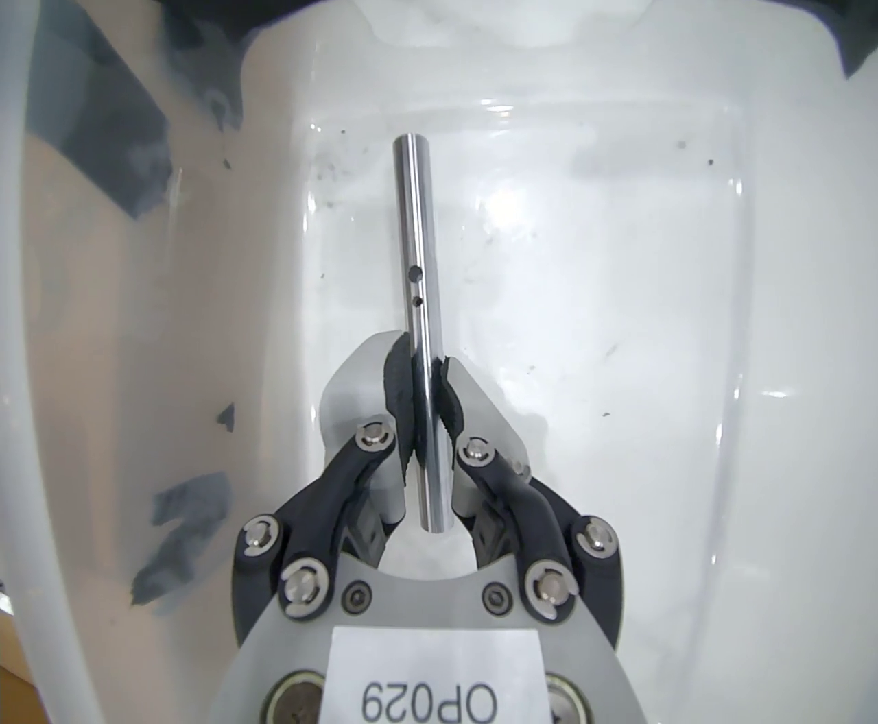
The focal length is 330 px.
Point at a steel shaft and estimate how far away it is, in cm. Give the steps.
Location: (417, 240)
Edge pixels: (410, 133), (439, 532)
Size in the image = √((439 - 410)² + (532 - 133)²) = 400 px
Actual size ≈ 15.3 cm
Distance = focal length × actual size / size in the image = 330 × 15.3 / 400 = 12.6 cm
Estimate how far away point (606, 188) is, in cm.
12.0
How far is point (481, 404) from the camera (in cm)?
10.5
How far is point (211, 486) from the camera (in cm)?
9.9
